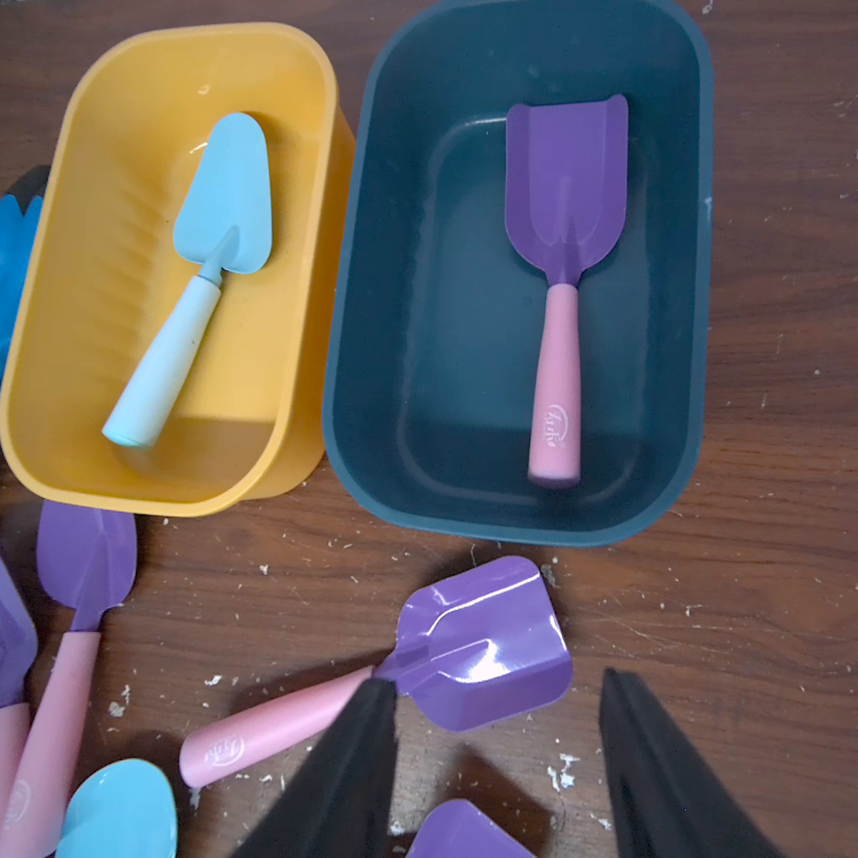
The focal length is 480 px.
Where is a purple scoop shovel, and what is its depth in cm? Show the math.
Pixel: (480, 646)
Edges: (182, 745), (557, 621)
Apparent span = sqrt((557 - 182)^2 + (745 - 621)^2) = 395 px
Actual span ≈ 20.1 cm
Depth = focal length * actual span / apparent span = 480 * 20.1 / 395 = 24.4 cm
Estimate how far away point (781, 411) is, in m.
0.254
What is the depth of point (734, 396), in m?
0.259
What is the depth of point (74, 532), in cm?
29.9
